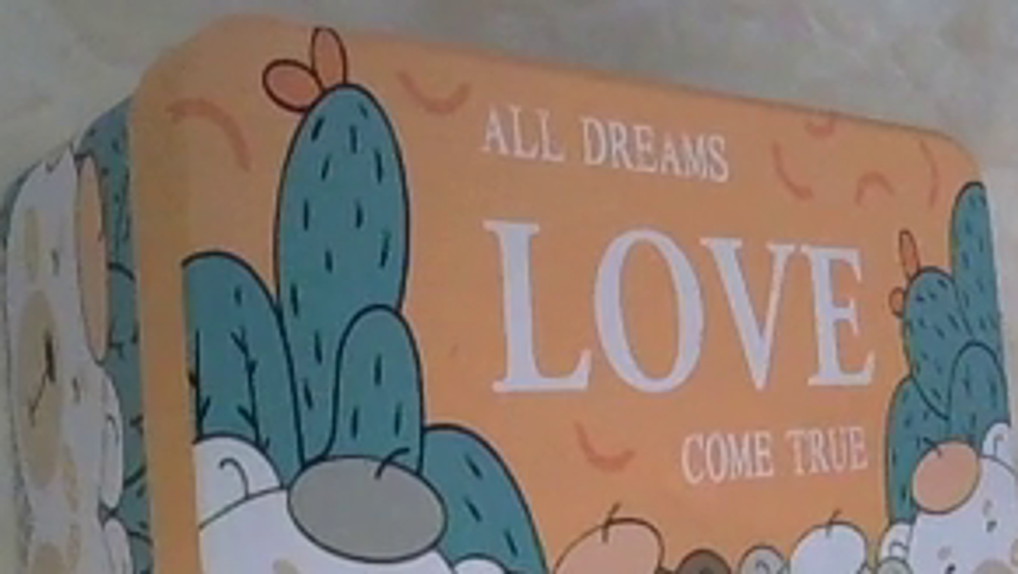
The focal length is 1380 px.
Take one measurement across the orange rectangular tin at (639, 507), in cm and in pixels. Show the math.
True span ~ 18.0 cm
Edges: (26, 543), (1011, 486)
Span in the image = sqrt((1011 - 26)**2 + (543 - 486)**2) = 987 px
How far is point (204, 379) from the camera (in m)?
0.165
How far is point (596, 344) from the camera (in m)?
0.206
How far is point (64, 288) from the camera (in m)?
0.200
